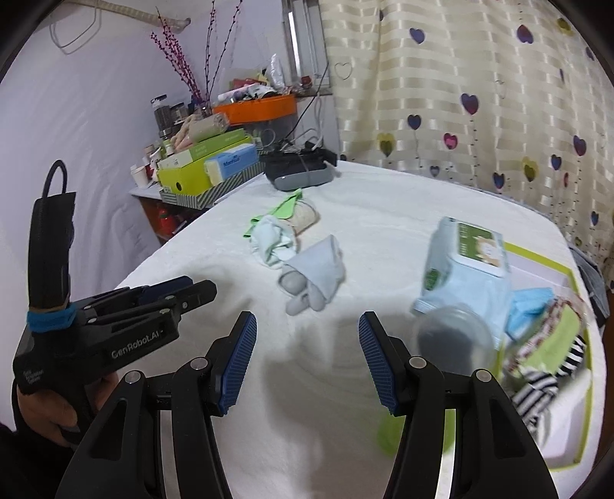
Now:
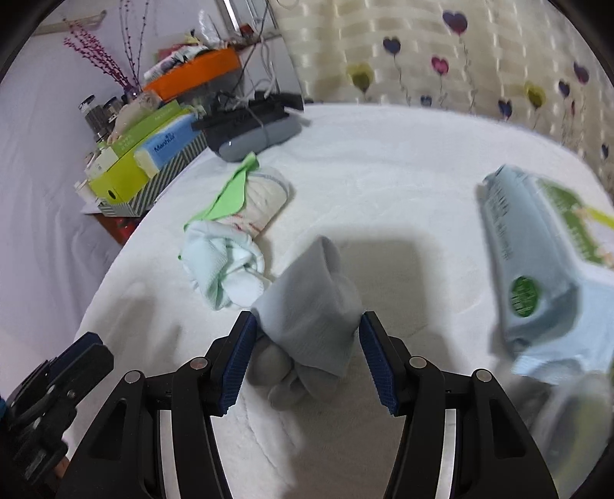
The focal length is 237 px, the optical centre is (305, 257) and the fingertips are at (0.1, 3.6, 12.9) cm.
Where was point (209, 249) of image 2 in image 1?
[272, 231]
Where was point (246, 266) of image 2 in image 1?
[287, 246]
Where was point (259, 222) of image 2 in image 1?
[297, 228]
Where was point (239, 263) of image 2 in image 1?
[284, 243]
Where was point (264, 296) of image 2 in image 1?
[295, 257]
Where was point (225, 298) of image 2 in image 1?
[272, 259]
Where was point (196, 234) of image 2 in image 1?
[266, 221]
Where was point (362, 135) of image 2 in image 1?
[372, 190]
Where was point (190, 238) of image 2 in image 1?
[262, 223]
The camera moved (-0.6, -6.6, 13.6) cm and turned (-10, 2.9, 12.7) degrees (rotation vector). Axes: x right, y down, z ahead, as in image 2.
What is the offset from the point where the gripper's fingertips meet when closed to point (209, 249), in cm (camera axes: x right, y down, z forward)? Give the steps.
In image 1: (272, 231)
Lens distortion: small
Without the rotation = (272, 231) rotated by (10, -2.9, -12.7) degrees = (249, 198)
Parallax in y = 198 - 249 = -51 px
Pixels from centre = 198 - 257 = -59 px
Depth = (focal length * move down - pixels from centre * move ahead) / parallax = (237 * (-6.6) - (-59) * 13.6) / (-51) = (-1564.2 - (-802.4)) / (-51) = -761.8 / (-51) = 14.9 cm
Right of the camera: about -6.4 cm
Down from the camera: about -0.6 cm
From the fingertips = (right, down, depth) - fingertips = (-6.4, -0.6, 14.9) - (0.1, 3.6, 12.9) = (-6.5, -4.2, 2.0) cm
If I closed now, would that point be between the fingertips? no
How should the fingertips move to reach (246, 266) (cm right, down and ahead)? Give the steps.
In image 1: (287, 246)
Lens distortion: small
Without the rotation = (287, 246) rotated by (10, -2.9, -12.7) degrees = (268, 210)
Parallax in y = 210 - 266 = -56 px
Pixels from centre = 210 - 257 = -47 px
Depth = (focal length * move down - pixels from centre * move ahead) / parallax = (237 * (-6.6) - (-47) * 13.6) / (-56) = (-1564.2 - (-639.2)) / (-56) = -925 / (-56) = 16.5 cm
Right of the camera = (x - centre x) * depth / focal length = (246 - 305) * 16.5 / 237 = -4.1 cm
Down from the camera = (y - centre y) * depth / focal length = (266 - 257) * 16.5 / 237 = 0.6 cm
From the fingertips = (right, down, depth) - fingertips = (-4.1, 0.6, 16.5) - (0.1, 3.6, 12.9) = (-4.2, -3.0, 3.6) cm
If I closed now, would that point be between the fingertips? no
